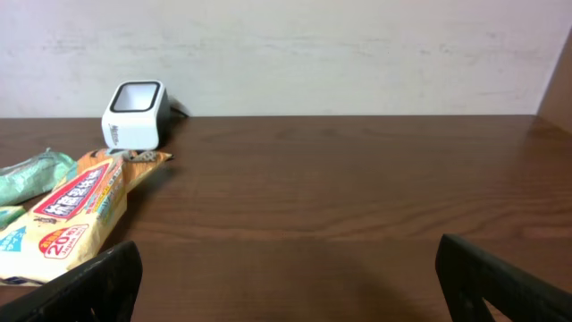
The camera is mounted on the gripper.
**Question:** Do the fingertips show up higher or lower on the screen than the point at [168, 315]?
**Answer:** The fingertips are higher in the picture.

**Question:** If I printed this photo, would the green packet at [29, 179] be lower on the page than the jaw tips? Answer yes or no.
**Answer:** No.

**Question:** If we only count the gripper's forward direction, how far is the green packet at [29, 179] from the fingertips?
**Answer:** The green packet at [29, 179]: 25cm.

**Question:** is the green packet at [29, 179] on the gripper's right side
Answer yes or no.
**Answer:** no

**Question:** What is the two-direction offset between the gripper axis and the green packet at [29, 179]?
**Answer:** The gripper should go 33cm to the left and 11cm down.

